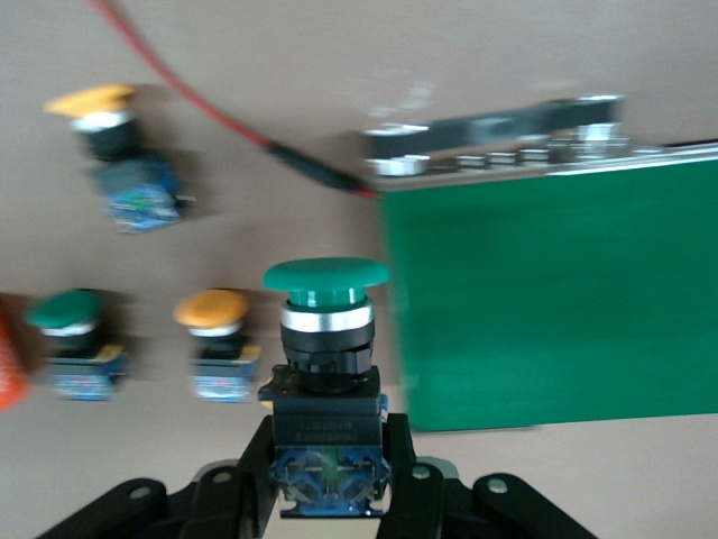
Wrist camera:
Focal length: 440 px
Of the yellow-orange button near x=215, y=347 and pixel x=52, y=468, which has the smaller depth?
=> the yellow-orange button near x=215, y=347
How far is pixel x=175, y=152 from me, looking through this camera?
=> 26.3 cm
Out of pixel x=38, y=441 and the green button near x=325, y=371, which one is the farther away?
=> pixel x=38, y=441
Distance of the green button near x=325, y=371 relative to the yellow-orange button near x=215, y=347?
=> 18.5 cm
Pixel x=454, y=73 or pixel x=79, y=427: which one is farther away from the camera?
=> pixel x=79, y=427
How much distance separates the camera from pixel x=576, y=454?
=> 36.3 cm
Estimate the distance from the camera to pixel x=316, y=202.
=> 27.4 cm
Report the point-to-point distance between pixel x=38, y=441 and pixel x=175, y=152.
=> 30.3 cm
